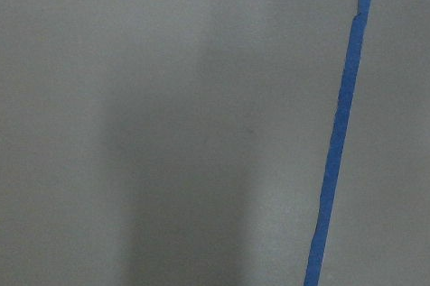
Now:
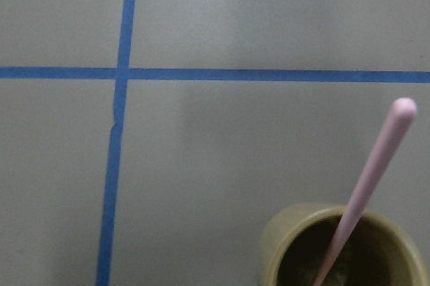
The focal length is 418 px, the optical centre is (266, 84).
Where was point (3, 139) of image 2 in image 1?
[235, 11]
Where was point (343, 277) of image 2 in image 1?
out of view
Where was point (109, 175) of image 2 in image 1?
[347, 70]
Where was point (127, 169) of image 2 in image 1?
[368, 66]
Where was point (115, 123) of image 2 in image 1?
[358, 12]
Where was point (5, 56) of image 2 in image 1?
out of view
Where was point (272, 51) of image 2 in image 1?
out of view
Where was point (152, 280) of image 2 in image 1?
[381, 186]
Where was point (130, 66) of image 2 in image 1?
out of view
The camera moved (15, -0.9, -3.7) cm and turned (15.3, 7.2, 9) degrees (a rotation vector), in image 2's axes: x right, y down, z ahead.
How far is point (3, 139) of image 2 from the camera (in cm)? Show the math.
Same point in image 1: (235, 11)
Lens distortion: small
Corrected for the turn = (235, 11) rotated by (-15.3, -7.2, -9) degrees = (179, 133)
Parallax in x = 179 - 3 = 176 px
Pixels from centre = 179 - 266 = -87 px
Depth = (focal length · move right - pixels from centre · move ahead) / parallax = (418 · 15 - (-87) · (-3.7)) / 176 = (6270 - 321.9) / 176 = 5948.1 / 176 = 33.8 cm
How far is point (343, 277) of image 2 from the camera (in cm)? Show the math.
Same point in image 1: out of view, so can't triangulate
Depth by eye ≈ 31.2 cm
